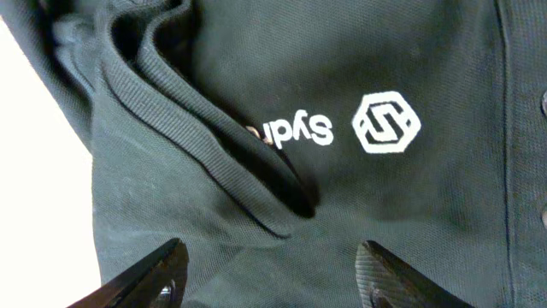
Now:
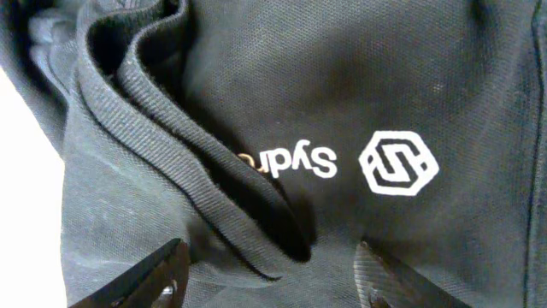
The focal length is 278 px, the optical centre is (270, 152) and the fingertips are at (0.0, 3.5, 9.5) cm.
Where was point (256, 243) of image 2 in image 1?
[266, 204]
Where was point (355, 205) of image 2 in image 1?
[352, 167]
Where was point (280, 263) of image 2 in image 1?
[289, 222]
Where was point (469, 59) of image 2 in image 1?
[440, 24]
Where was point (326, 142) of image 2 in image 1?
[322, 111]
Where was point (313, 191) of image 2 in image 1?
[314, 157]
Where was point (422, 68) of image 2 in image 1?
[401, 35]
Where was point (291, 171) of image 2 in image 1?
[293, 141]
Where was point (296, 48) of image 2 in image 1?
[290, 30]
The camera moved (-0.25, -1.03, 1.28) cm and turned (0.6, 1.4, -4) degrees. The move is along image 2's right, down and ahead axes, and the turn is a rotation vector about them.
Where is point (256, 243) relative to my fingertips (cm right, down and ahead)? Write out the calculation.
In image 1: (266, 204)
Lens distortion: small
Corrected for the turn = (266, 204) rotated by (-0.6, -1.4, 4) degrees = (255, 206)
Disparity in y = 206 - 243 = -37 px
Pixels from centre = 206 - 152 = 54 px
Depth = (focal length * move down - pixels from centre * move ahead) / disparity = (278 * (-1.03) - 54 * 1.28) / (-37) = (-286.34 - 69.12) / (-37) = -355.46 / (-37) = 9.6 cm
Right of the camera = (x - centre x) * depth / focal length = (256 - 270) * 9.6 / 278 = -0.5 cm
Down from the camera = (y - centre y) * depth / focal length = (243 - 152) * 9.6 / 278 = 3.1 cm
From the fingertips = (right, down, depth) - fingertips = (-0.5, 3.1, 9.6) - (0.0, 3.5, 9.5) = (-0.5, -0.4, 0.1) cm
Between the fingers? yes
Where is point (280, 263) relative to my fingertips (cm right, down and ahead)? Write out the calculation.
In image 1: (289, 222)
Lens distortion: small
Corrected for the turn = (289, 222) rotated by (-0.6, -1.4, 4) degrees = (277, 226)
Disparity in y = 226 - 263 = -37 px
Pixels from centre = 226 - 152 = 74 px
Depth = (focal length * move down - pixels from centre * move ahead) / disparity = (278 * (-1.03) - 74 * 1.28) / (-37) = (-286.34 - 94.72) / (-37) = -381.06 / (-37) = 10.3 cm
Right of the camera = (x - centre x) * depth / focal length = (280 - 270) * 10.3 / 278 = 0.4 cm
Down from the camera = (y - centre y) * depth / focal length = (263 - 152) * 10.3 / 278 = 4.1 cm
From the fingertips = (right, down, depth) - fingertips = (0.4, 4.1, 10.3) - (0.0, 3.5, 9.5) = (0.4, 0.6, 0.8) cm
Between the fingers? yes
